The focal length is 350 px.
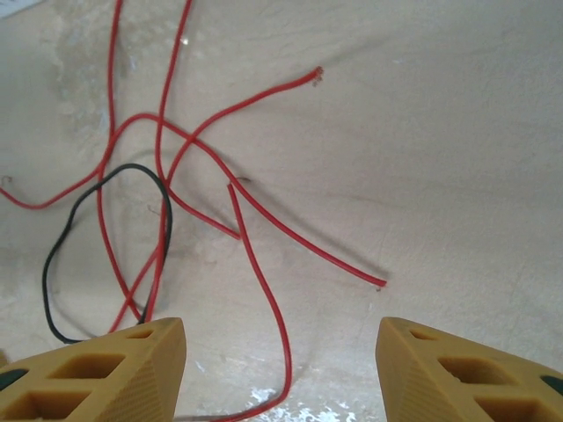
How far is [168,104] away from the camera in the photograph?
22.0cm

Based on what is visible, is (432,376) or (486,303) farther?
(486,303)

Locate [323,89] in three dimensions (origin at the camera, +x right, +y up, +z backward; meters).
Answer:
(0.023, 0.063, -0.182)

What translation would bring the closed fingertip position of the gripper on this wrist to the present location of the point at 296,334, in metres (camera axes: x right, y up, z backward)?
(0.009, -0.034, -0.093)

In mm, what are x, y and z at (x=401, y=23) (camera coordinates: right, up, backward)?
(59, 90, -167)

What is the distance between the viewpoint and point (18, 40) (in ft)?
0.91

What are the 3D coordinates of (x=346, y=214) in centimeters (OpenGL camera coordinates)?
(3.4, -0.3, -17.7)

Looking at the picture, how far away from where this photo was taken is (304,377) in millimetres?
185

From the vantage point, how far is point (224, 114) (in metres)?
0.20

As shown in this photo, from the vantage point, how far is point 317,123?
183 mm

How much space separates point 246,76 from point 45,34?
0.602ft

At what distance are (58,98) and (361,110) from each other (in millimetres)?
227

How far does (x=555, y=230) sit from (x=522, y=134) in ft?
0.14

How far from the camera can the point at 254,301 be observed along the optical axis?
197 mm

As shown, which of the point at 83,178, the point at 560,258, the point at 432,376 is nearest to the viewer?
the point at 432,376

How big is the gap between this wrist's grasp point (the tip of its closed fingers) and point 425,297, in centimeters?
9.8

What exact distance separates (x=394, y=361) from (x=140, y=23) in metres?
0.25

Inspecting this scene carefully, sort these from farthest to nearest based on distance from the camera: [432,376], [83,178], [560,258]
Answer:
1. [83,178]
2. [560,258]
3. [432,376]

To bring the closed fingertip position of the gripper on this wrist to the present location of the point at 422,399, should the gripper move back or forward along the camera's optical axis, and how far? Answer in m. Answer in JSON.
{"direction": "back", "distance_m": 0.027}

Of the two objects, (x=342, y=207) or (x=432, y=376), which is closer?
(x=432, y=376)

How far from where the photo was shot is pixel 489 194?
0.503ft

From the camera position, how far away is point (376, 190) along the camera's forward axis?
0.17 metres

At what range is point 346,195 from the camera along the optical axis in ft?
0.58

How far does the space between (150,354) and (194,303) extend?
0.14 metres

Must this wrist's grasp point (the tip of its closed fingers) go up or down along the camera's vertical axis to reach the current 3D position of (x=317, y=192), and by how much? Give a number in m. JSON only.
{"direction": "up", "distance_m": 0.042}

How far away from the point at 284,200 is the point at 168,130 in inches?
3.59

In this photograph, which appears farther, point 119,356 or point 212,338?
point 212,338
